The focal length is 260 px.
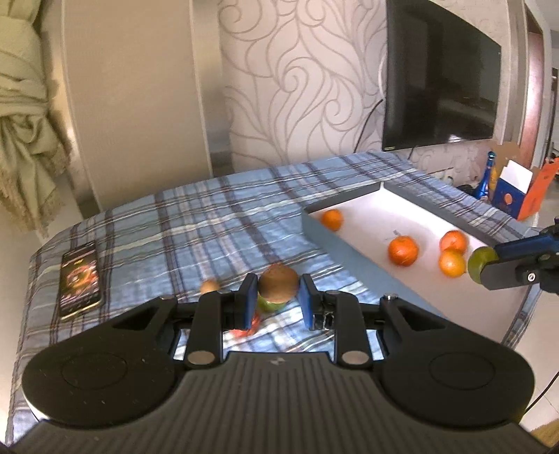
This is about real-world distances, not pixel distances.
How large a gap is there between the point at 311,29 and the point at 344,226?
1.790 feet

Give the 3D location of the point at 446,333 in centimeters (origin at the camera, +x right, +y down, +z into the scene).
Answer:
(5.1, 3.5, 6.2)

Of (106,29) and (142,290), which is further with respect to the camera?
(106,29)

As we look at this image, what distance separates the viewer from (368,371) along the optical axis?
0.055 metres

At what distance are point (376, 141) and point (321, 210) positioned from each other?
57.4cm

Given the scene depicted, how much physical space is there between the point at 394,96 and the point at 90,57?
79.8 cm

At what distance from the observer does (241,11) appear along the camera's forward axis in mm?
474

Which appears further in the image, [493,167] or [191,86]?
[493,167]

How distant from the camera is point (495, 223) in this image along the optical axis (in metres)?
0.364

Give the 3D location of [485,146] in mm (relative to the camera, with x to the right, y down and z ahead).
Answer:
(1285, -451, 1197)

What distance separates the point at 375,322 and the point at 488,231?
42.0cm

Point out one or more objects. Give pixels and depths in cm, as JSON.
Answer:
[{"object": "plaid cloth", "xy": [210, 216], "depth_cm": 43.9}]

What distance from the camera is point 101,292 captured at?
28.5 centimetres

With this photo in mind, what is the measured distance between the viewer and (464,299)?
0.793 feet

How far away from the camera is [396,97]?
0.666m

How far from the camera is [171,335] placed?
79 mm

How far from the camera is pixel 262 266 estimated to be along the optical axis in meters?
0.331

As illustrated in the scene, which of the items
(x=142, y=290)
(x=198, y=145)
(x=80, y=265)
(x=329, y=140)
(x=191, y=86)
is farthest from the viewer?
(x=329, y=140)
